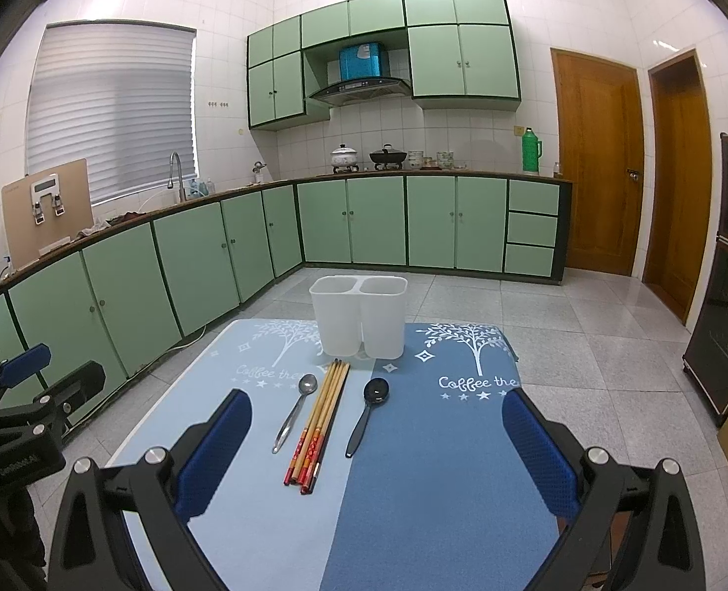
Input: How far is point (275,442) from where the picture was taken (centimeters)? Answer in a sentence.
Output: Relative to the camera, point (275,442) sits at a depth of 34.9 cm.
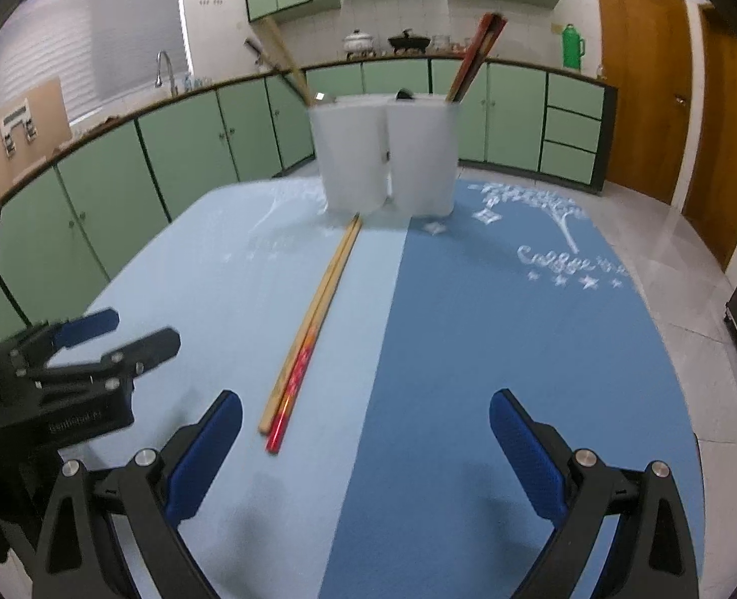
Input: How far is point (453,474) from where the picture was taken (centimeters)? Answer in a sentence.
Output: Relative to the camera, point (453,474) sits at a depth of 12.8 cm.
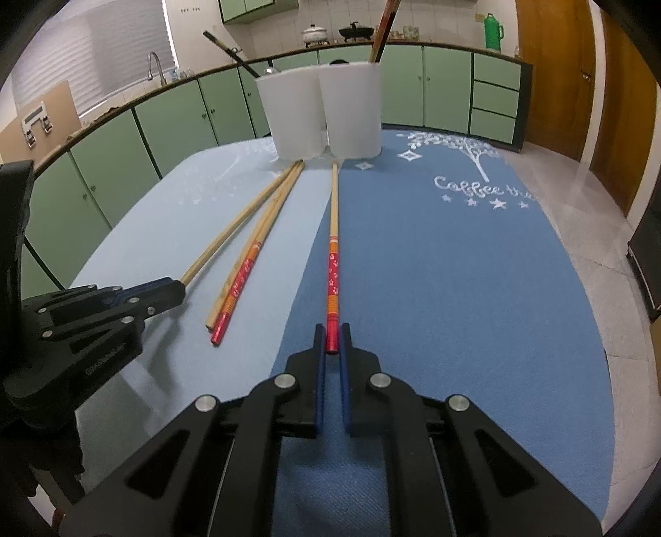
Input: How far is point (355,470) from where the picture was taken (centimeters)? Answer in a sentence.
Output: Relative to the camera, point (355,470) sits at a depth of 9.0 cm.
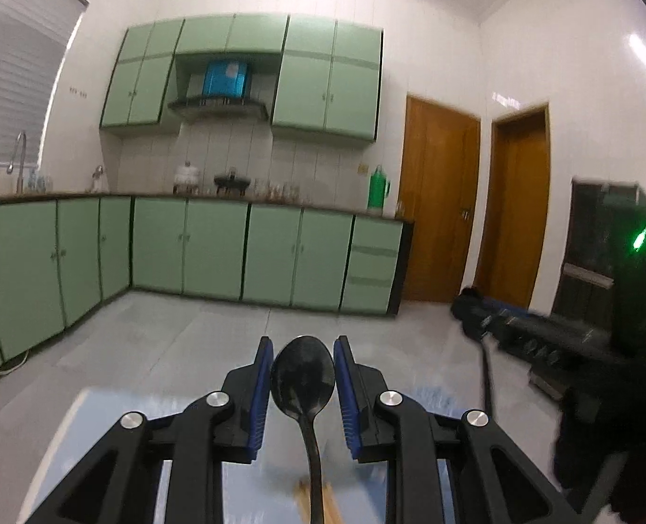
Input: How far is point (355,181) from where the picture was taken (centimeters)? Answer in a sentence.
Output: Relative to the camera, point (355,181) sits at a depth of 252.0 cm.
